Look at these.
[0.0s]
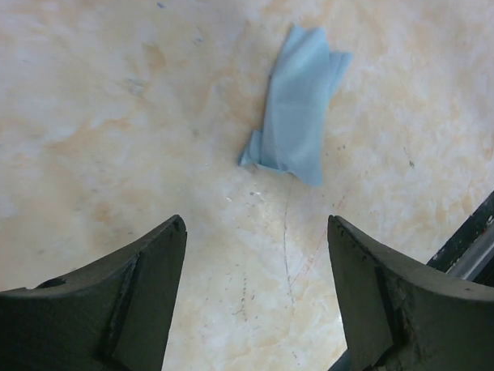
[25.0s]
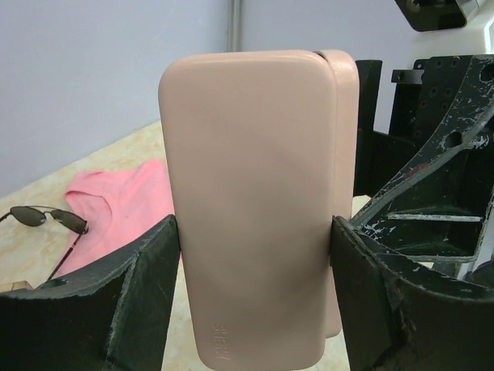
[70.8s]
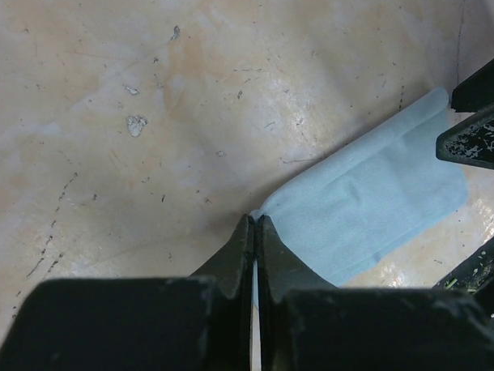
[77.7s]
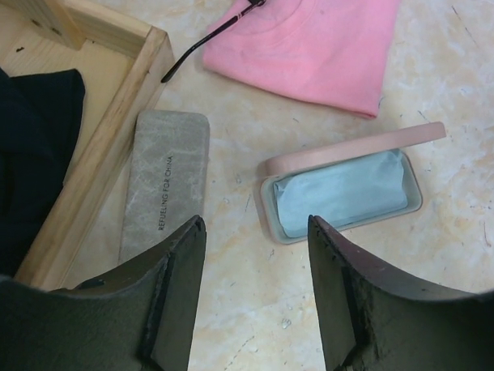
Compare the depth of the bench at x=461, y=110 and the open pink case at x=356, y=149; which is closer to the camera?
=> The open pink case
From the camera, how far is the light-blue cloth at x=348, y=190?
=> Approximately 0.320 m
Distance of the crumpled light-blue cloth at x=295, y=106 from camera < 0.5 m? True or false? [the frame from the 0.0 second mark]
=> True
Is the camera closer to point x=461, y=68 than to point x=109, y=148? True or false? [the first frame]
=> False
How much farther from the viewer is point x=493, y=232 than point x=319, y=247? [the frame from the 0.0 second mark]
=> Approximately 0.066 m
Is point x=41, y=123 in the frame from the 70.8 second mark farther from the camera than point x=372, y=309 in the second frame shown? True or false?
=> True
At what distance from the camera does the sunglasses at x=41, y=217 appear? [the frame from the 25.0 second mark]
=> Approximately 0.548 m
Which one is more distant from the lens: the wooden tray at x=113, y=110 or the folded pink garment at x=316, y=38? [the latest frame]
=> The folded pink garment
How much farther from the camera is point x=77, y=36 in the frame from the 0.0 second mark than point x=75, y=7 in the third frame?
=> 0.079 m
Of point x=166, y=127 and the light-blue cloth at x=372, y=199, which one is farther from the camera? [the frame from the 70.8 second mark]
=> The light-blue cloth at x=372, y=199
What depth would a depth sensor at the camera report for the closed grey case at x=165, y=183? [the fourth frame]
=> Approximately 0.283 m
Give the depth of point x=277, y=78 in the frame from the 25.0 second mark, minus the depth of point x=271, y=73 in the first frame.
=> -0.130 m
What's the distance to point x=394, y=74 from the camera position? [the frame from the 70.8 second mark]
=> Approximately 0.159 m
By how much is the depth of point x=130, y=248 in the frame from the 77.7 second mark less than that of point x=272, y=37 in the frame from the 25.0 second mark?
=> 0.535 m
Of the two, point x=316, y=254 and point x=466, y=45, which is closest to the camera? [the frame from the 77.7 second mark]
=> Point x=316, y=254
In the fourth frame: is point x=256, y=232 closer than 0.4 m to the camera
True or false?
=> True
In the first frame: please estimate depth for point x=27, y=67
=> Approximately 0.198 m
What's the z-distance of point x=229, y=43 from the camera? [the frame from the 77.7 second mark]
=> Approximately 0.334 m
